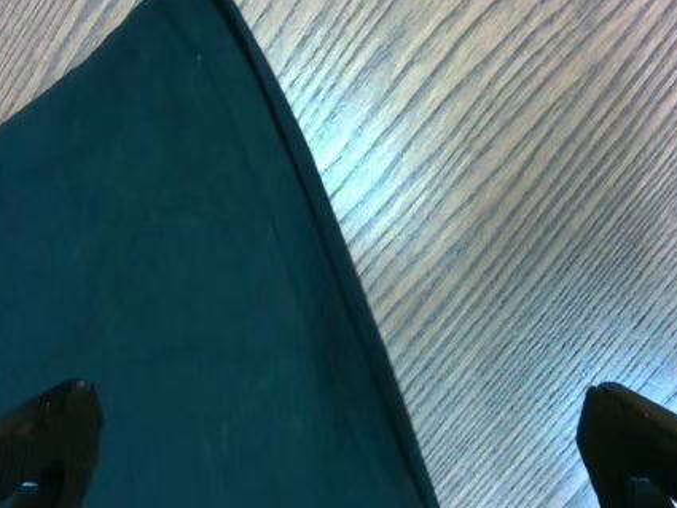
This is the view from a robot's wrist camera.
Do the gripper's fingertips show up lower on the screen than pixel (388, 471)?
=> No
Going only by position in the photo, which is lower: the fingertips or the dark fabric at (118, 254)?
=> The fingertips
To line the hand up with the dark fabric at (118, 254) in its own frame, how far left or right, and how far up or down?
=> 9.8 centimeters to the left, 3.7 centimeters down
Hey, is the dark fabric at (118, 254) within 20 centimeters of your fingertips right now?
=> Yes
